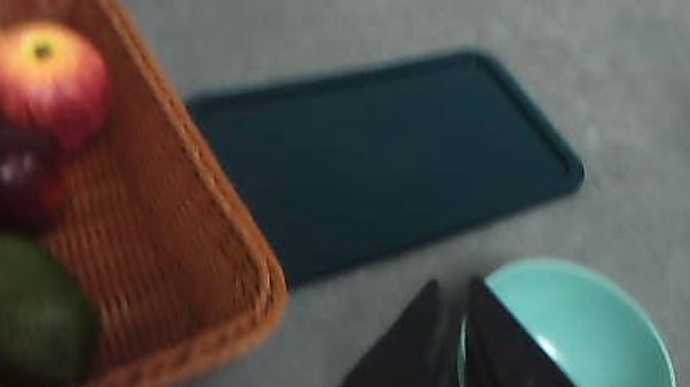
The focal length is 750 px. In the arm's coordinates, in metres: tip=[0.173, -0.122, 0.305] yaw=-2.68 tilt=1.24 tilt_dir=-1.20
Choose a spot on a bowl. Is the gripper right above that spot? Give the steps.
Bowl: at (586, 346)
Spot straight below the gripper: below the picture
Offset right in the picture ≈ 0.145 m
Offset up in the picture ≈ 0.180 m
Picture right, in the arm's axes = (cos(yaw), sin(yaw)) = (cos(-2.68), sin(-2.68)) = (-0.895, -0.445)
Picture up, in the arm's axes = (-sin(yaw), cos(yaw)) = (0.445, -0.895)
Move = offset right * picture right + offset up * picture up = 0.145 * (-0.895, -0.445) + 0.180 * (0.445, -0.895) = (-0.050, -0.226) m
Target = tip + move = (0.173, -0.122) + (-0.050, -0.226) = (0.123, -0.348) m
Distance to move = sqrt((-0.050)^2 + (-0.226)^2) = 0.231 m
Lined up (within 0.02 m)? 0.231 >= 0.02, so no
